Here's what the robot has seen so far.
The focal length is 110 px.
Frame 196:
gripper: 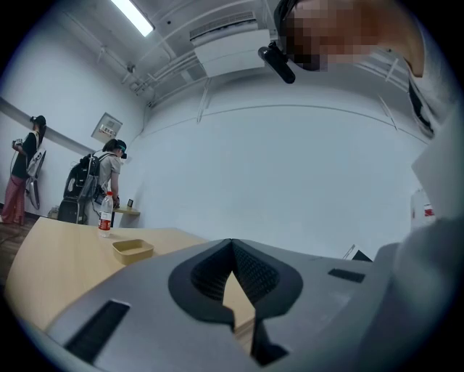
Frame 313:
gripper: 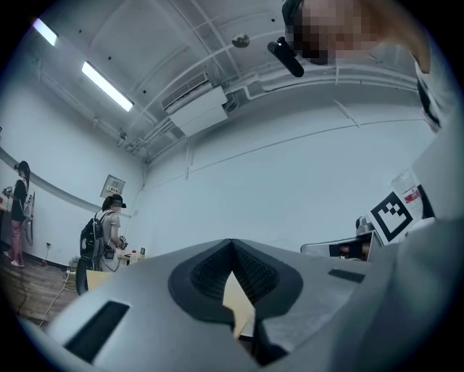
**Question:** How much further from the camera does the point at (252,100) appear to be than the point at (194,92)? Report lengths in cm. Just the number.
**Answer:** 51.3

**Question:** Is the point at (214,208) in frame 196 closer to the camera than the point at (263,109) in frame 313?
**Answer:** yes

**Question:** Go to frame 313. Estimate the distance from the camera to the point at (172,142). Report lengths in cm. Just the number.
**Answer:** 240.5

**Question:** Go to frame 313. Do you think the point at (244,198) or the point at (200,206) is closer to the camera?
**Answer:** point at (244,198)

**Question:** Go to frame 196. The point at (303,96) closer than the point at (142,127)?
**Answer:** yes

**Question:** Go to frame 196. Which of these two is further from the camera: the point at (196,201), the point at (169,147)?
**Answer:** point at (169,147)

